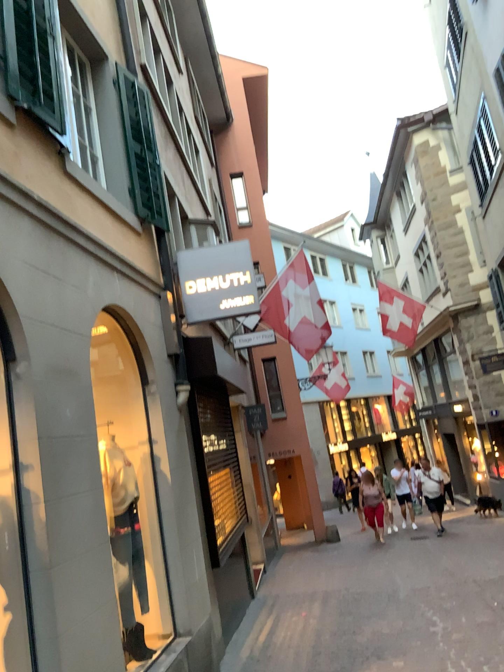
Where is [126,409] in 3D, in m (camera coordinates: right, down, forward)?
(-1.05, 0.68, 4.75)

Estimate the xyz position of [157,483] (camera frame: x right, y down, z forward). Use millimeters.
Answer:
(-786, 1299, 4734)

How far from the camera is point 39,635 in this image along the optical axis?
272cm

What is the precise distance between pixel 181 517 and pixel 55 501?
6.74 feet

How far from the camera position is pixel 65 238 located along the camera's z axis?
11.8 feet

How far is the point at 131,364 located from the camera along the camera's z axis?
4.78 meters

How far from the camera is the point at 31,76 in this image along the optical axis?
355cm

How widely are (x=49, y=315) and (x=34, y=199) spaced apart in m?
0.68

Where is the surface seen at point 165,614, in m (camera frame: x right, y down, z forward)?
(-0.66, 2.21, 4.36)

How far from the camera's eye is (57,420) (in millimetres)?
3092

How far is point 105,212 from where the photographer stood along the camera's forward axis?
4488 millimetres

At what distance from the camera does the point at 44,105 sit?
11.8ft

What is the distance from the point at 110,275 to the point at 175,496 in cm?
196

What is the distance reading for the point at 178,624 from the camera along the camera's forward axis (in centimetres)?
445

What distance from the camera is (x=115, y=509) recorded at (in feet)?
14.1
